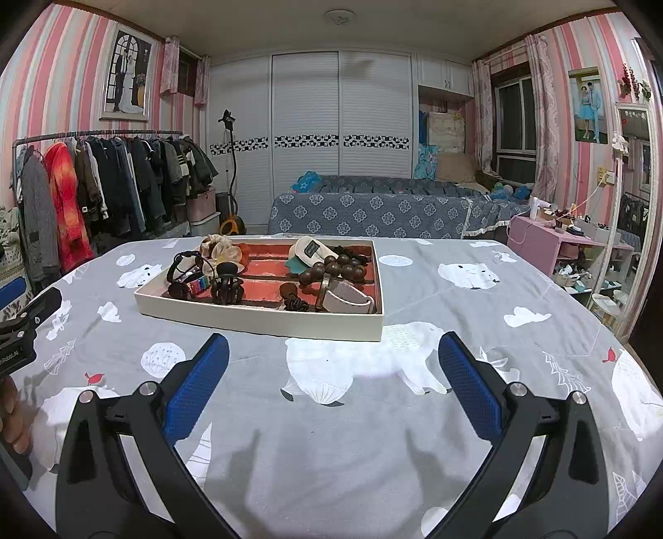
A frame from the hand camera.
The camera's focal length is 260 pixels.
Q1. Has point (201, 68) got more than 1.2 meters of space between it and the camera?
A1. Yep.

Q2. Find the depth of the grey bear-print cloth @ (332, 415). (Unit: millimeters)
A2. 172 millimeters from the camera.

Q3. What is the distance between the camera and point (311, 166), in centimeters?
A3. Its depth is about 331.2 centimeters.

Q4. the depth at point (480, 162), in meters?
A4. 2.833 meters from the camera.

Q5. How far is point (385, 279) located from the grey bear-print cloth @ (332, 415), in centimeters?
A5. 24.8 centimeters

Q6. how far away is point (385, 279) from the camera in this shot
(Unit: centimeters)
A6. Roughly 38.7 centimeters from the viewpoint.

